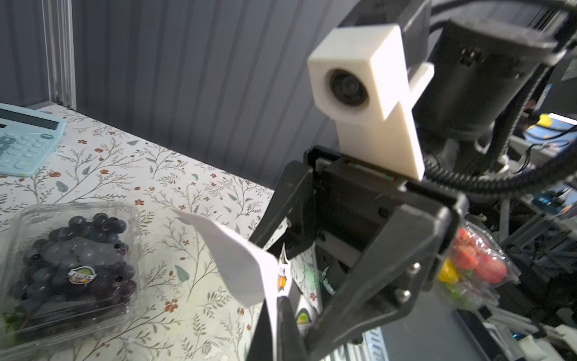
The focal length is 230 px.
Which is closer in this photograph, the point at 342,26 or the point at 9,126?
the point at 342,26

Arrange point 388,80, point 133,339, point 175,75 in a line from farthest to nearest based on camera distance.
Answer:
point 175,75, point 133,339, point 388,80

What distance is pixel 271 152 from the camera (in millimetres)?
684

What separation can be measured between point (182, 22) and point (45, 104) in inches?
15.96

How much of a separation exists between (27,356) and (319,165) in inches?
13.90

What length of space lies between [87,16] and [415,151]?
0.757m

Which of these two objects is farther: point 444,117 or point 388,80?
point 444,117

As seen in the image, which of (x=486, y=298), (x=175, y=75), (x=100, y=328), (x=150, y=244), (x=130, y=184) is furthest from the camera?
(x=486, y=298)

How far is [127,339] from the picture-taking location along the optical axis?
274 millimetres

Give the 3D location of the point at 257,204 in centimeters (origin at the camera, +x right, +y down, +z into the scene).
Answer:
(-8.4, 5.7, 59.2)

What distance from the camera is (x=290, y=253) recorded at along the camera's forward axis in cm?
16.9

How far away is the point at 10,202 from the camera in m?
0.325

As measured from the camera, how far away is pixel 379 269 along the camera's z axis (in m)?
0.107

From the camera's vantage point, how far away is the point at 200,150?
67.9 cm

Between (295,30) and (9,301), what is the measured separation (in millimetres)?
619

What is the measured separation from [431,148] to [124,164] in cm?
56.7

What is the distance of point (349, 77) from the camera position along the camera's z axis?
0.320 feet

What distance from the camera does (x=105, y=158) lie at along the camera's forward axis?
18.73 inches

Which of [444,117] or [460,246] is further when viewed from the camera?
[460,246]

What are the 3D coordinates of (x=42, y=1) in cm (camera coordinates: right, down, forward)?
(-54.6, -37.3, 46.7)

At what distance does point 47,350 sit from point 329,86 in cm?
37.6

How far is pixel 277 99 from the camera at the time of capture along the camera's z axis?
0.610m

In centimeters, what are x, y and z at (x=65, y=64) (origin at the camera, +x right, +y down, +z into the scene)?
(-57.4, -28.0, 54.7)
